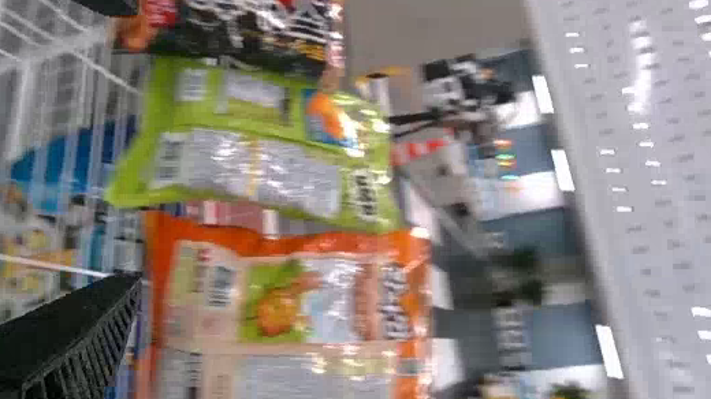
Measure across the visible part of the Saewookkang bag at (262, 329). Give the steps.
True span ≈ 21.1 cm
Endpoints: (152, 321), (429, 342)
Span in the image = √((429 − 152)² + (342 − 321)²) = 278 px
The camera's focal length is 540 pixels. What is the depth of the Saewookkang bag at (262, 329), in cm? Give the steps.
Distance = focal length × true span ÷ span in the image = 540 × 21.1 ÷ 278 = 41.0 cm
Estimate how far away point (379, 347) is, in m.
0.402
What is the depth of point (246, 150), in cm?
43.8
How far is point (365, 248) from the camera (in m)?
0.431
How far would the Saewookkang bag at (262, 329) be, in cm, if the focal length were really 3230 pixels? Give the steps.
Distance = focal length × true span ÷ span in the image = 3230 × 21.1 ÷ 278 = 245.2 cm
